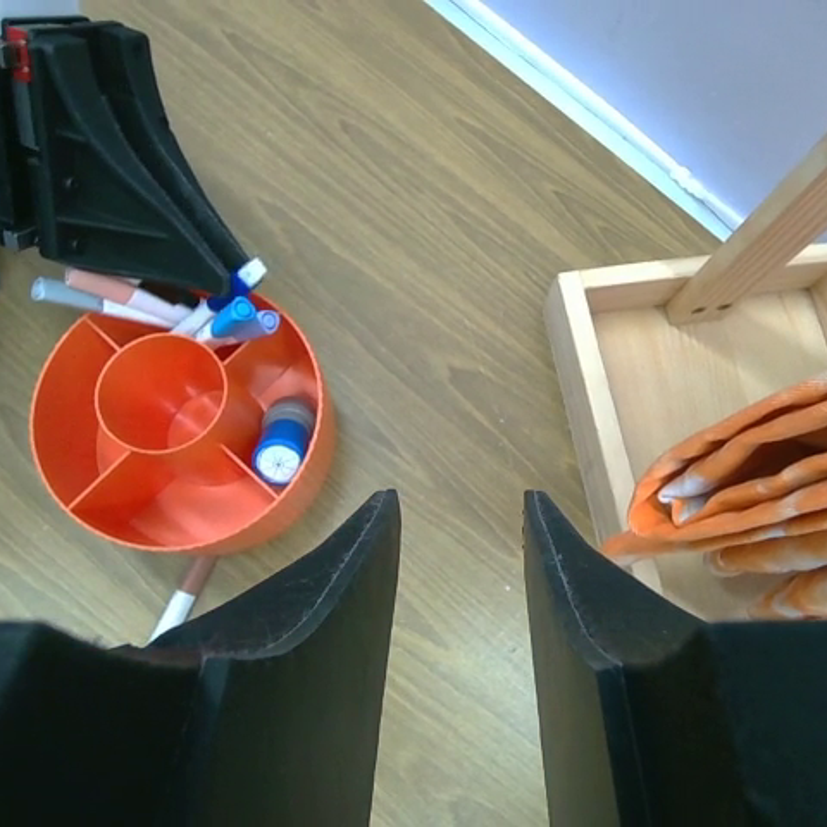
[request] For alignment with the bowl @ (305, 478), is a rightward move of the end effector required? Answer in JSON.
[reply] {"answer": false}
